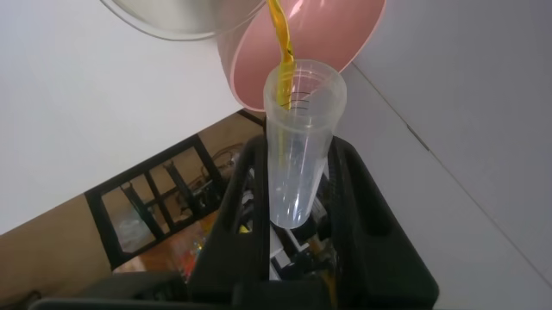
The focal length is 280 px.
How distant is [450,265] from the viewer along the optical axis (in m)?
0.441

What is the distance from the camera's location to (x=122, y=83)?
0.246 metres

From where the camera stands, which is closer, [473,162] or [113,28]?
[113,28]

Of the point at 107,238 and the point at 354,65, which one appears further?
the point at 107,238

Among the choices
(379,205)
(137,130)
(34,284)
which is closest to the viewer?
(379,205)

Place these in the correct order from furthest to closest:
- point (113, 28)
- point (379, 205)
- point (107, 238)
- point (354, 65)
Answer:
point (107, 238), point (354, 65), point (113, 28), point (379, 205)

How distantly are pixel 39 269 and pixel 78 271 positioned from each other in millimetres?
339

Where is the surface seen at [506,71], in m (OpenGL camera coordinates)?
(0.205, 0.076, -0.243)

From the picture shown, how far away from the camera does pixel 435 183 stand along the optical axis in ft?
1.309

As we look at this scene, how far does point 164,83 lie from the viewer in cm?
27.3

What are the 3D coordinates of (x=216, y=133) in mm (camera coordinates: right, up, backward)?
(-395, 165, -1913)

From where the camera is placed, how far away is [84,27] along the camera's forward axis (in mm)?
191

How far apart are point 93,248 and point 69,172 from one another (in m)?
1.966

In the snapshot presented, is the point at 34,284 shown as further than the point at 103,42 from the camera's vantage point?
Yes

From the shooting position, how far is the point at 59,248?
5.441ft

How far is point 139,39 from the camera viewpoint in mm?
220

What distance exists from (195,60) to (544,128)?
32.1 centimetres

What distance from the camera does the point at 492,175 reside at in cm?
31.2

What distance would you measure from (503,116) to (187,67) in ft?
1.016

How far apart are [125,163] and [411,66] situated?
1.214ft

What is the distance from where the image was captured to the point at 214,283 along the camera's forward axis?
2.69 inches

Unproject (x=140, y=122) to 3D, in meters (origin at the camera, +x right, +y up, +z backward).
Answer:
(-0.144, 0.038, -0.301)

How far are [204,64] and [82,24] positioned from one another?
112 mm
